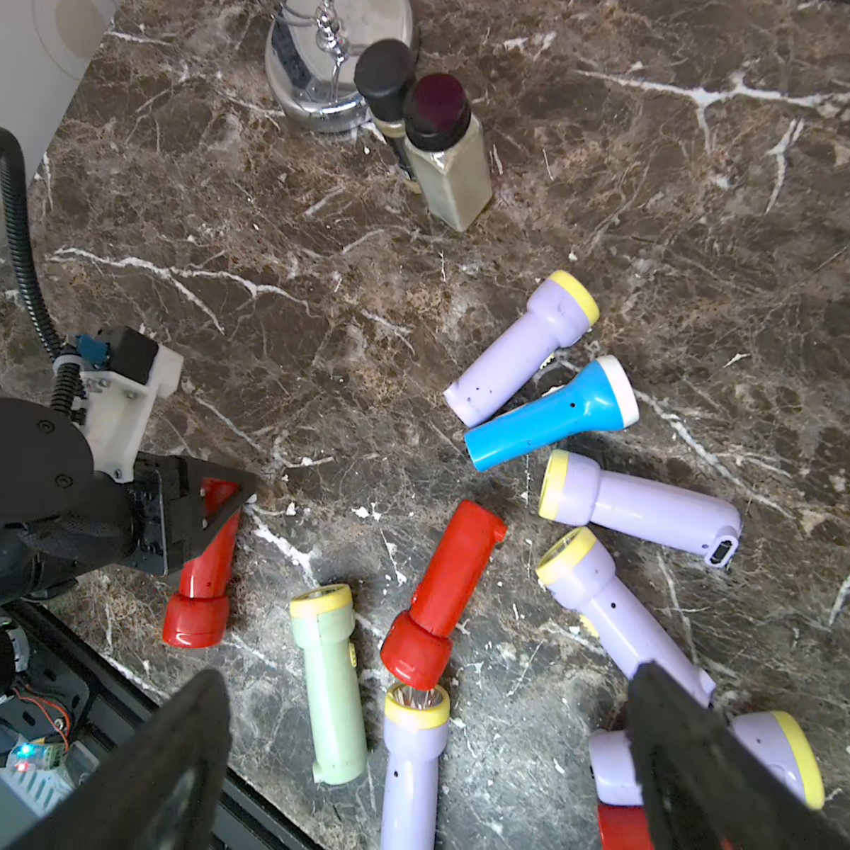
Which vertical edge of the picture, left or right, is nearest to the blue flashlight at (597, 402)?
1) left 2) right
2
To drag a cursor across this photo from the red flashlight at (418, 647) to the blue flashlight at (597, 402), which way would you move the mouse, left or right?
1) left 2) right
2
